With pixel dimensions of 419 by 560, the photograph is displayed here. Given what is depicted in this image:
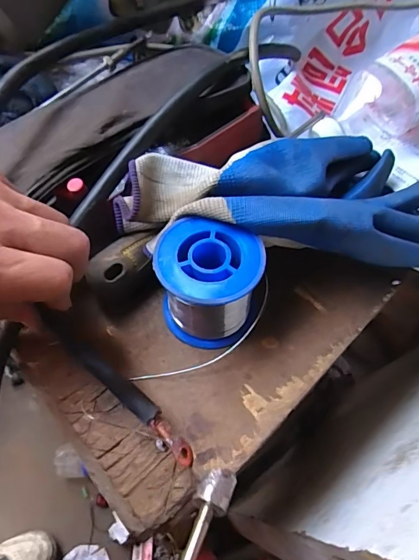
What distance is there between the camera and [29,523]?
36.94 inches

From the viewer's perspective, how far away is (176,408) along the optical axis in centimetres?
25.0

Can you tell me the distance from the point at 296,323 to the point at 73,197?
6.81 inches

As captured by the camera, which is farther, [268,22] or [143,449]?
[268,22]

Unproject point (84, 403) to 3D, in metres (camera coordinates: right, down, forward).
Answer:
(-0.080, 0.080, 0.263)

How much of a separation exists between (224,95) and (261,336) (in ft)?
0.58

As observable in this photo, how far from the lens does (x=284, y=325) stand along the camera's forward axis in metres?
0.28

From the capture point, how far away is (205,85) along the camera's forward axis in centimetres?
29.1

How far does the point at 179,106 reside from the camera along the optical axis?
0.28m

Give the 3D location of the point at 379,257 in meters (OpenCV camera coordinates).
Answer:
(0.114, -0.015, 0.272)

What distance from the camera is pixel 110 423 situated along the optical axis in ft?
0.85

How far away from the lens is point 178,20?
40.6cm

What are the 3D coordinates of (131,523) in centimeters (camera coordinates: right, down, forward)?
(-4.6, 14.5, 24.2)

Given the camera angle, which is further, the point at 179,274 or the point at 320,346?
the point at 320,346

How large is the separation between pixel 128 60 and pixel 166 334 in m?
0.26

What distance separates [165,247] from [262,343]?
3.64 inches

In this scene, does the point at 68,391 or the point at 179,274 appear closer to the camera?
the point at 179,274

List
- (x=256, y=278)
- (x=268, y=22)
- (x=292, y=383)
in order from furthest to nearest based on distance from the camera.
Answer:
1. (x=268, y=22)
2. (x=292, y=383)
3. (x=256, y=278)

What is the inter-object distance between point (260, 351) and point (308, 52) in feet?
1.09

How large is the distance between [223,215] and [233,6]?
0.27m

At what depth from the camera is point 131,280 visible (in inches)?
10.73

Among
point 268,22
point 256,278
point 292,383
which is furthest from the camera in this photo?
point 268,22

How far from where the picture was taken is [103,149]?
28.2cm
